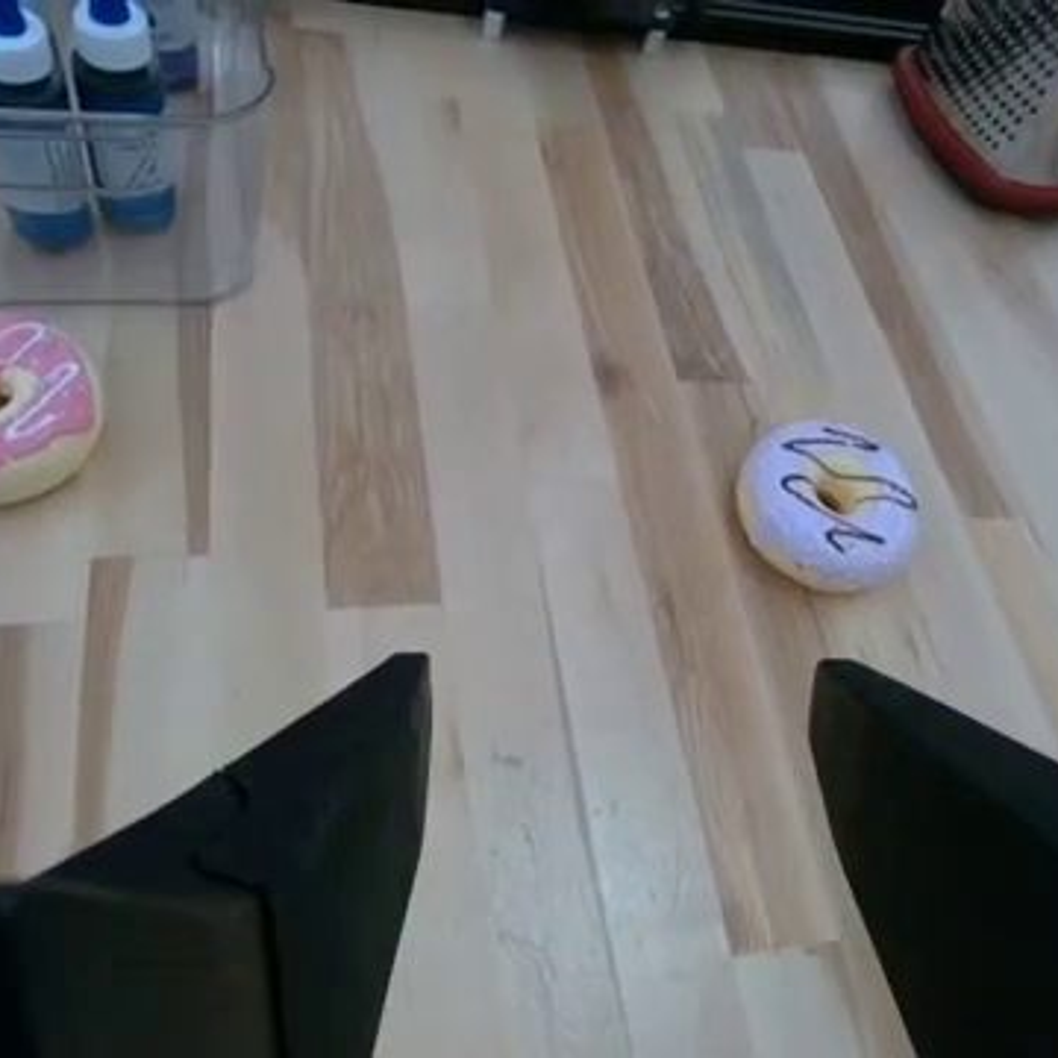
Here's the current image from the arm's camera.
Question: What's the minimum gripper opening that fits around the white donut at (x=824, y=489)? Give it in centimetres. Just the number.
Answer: 8

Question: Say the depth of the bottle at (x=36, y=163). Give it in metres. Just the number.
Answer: 0.35

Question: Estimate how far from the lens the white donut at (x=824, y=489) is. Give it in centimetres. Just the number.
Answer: 43

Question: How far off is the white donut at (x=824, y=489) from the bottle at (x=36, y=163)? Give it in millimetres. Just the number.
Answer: 347

